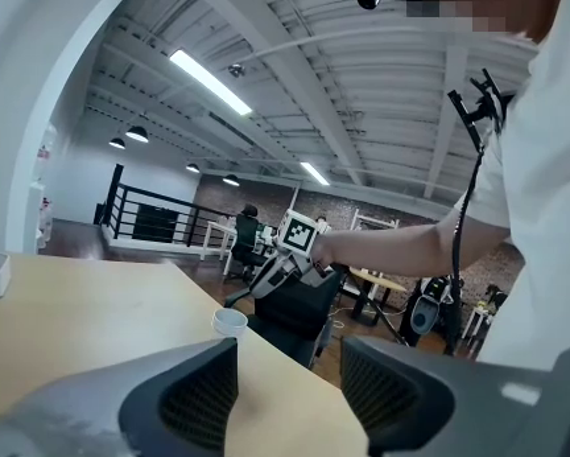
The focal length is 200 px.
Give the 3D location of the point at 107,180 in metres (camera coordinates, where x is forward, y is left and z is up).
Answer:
(3.899, 4.382, 1.229)

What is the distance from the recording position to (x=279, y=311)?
1.25 metres

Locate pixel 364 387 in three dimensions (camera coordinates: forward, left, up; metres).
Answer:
(0.067, -0.034, -0.067)

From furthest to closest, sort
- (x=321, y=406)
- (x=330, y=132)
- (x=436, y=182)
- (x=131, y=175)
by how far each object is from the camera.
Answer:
1. (x=131, y=175)
2. (x=436, y=182)
3. (x=330, y=132)
4. (x=321, y=406)

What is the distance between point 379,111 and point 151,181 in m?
5.05

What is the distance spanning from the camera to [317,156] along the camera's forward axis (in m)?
4.25

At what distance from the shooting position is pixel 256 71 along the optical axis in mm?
2267

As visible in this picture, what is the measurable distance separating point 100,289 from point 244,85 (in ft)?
10.40

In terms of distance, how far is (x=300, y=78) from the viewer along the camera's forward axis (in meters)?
1.94

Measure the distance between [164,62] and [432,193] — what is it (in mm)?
5415

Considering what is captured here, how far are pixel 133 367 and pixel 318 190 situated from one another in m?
4.77

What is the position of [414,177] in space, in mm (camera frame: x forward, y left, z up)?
(3516, -2580, 1024)

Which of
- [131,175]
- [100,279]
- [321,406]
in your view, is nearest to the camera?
[321,406]

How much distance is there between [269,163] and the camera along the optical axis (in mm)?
4636

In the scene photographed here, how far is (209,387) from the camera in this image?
0.203 feet

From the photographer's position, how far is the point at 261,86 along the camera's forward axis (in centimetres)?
254.3

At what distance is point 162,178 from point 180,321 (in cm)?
516.2

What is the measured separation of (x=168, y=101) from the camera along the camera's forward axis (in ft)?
11.45

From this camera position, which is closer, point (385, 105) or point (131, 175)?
point (385, 105)

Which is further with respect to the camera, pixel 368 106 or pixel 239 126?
pixel 239 126

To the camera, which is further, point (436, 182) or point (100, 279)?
point (436, 182)

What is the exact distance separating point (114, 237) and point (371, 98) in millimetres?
4218

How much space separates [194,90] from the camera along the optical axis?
9.084 feet
